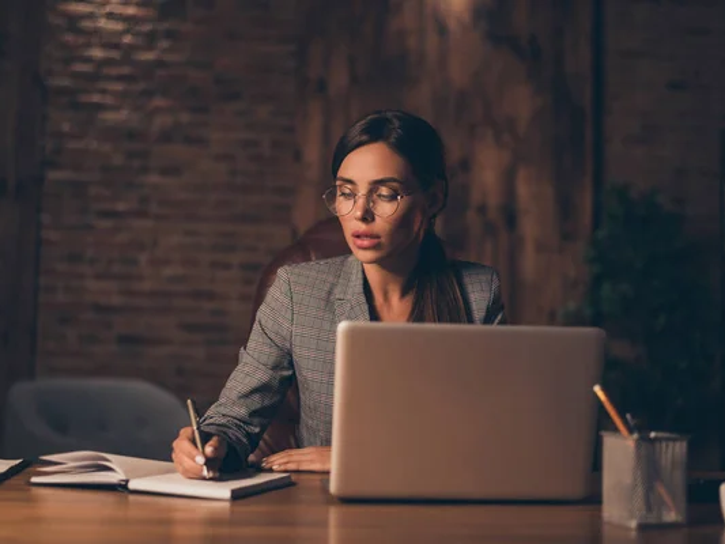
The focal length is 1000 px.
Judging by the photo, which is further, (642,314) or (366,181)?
(642,314)

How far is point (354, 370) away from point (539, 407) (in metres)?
0.27

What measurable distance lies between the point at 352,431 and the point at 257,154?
3.49 meters

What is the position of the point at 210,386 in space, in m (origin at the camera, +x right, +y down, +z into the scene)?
(-0.72, 0.54, 4.74)

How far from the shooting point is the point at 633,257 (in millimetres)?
4568

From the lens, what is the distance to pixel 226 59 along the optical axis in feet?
15.7

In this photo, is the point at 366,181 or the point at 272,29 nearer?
the point at 366,181

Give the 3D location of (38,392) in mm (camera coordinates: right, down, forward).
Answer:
(-1158, 431, 3582)

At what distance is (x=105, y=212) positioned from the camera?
4.71 m

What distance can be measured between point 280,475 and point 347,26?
345 centimetres

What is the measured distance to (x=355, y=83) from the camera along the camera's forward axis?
4.83 meters

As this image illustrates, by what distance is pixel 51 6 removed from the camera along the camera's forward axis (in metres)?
4.67

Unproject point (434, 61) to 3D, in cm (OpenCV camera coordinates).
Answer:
(35, -102, 487)

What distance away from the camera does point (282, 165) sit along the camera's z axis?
4.79 m

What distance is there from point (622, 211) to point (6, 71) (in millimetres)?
2937

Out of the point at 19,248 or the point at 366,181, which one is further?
the point at 19,248

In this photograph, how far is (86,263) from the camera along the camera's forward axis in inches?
185

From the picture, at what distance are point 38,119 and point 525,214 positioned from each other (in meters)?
2.35

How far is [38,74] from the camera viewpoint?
15.4ft

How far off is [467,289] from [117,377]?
277cm

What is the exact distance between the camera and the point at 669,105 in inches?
195
